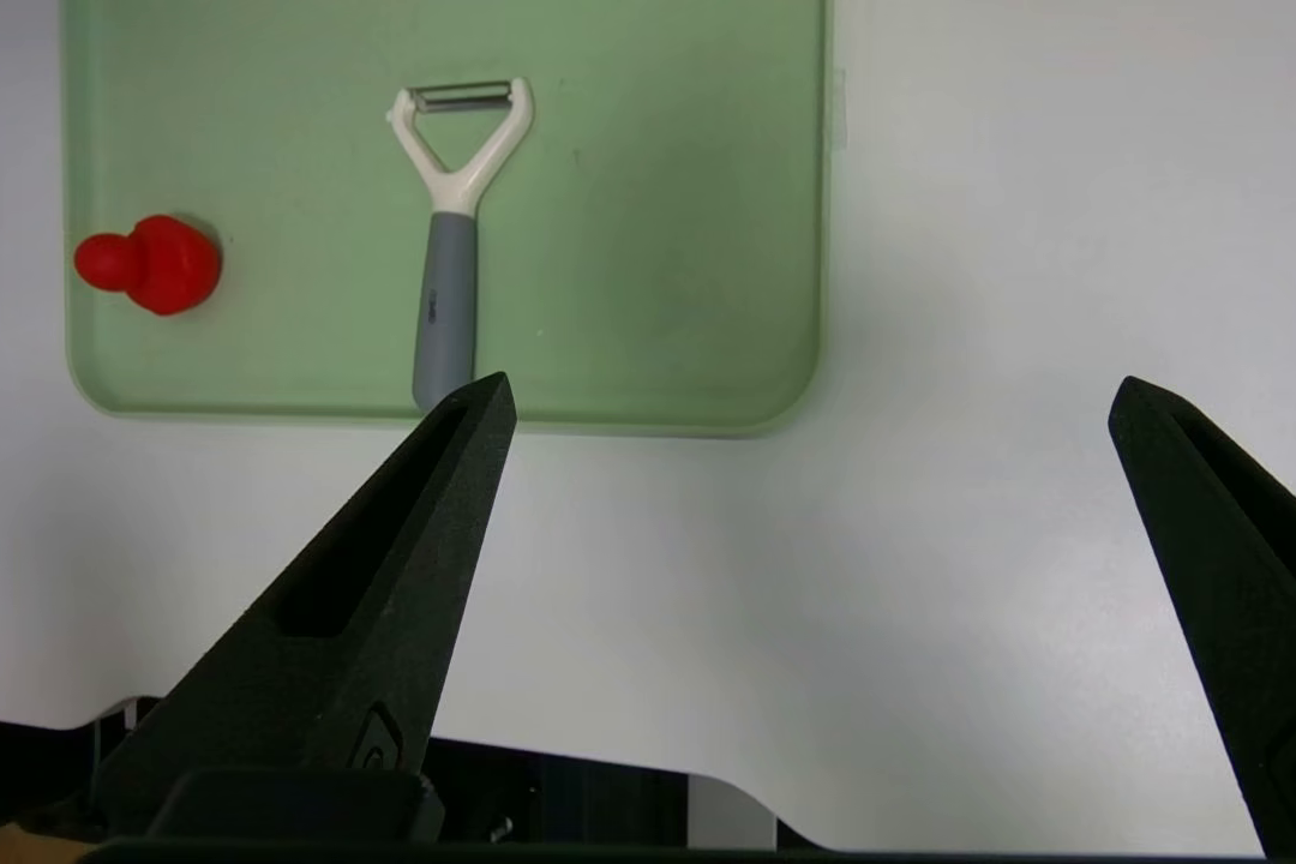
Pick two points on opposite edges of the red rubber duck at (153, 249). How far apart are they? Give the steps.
Real size ≈ 4.2 cm
Edges: (132, 298), (168, 216)
Size in pixels = √((168 - 132)² + (298 - 216)²) = 90 px
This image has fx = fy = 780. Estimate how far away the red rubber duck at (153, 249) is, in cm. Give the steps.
Distance from the camera = focal length · real size / size in pixels = 780 · 4.2 / 90 = 36.4 cm
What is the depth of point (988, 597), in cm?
29.0
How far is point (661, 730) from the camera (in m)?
0.325
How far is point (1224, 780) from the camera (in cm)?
27.2
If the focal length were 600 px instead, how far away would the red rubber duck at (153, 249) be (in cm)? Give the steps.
Distance from the camera = focal length · real size / size in pixels = 600 · 4.2 / 90 = 28.0 cm
